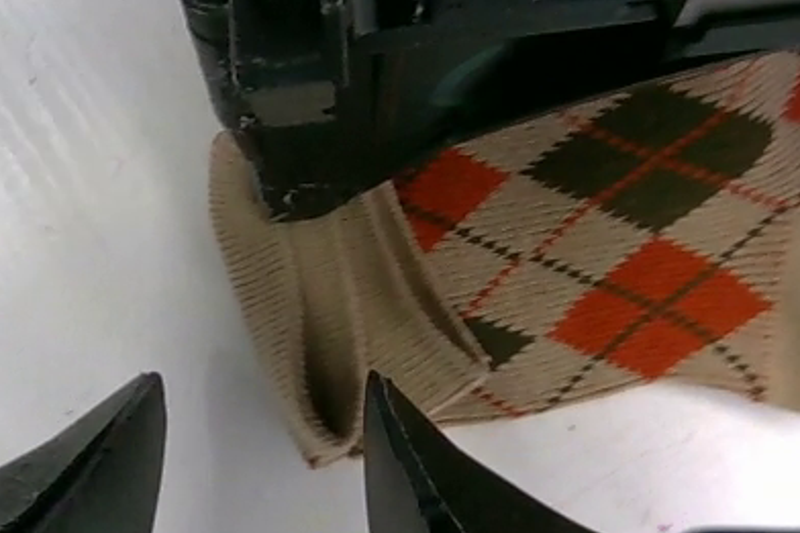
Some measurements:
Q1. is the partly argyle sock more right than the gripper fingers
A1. yes

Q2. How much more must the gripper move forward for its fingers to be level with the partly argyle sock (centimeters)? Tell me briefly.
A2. Still 5.3 cm.

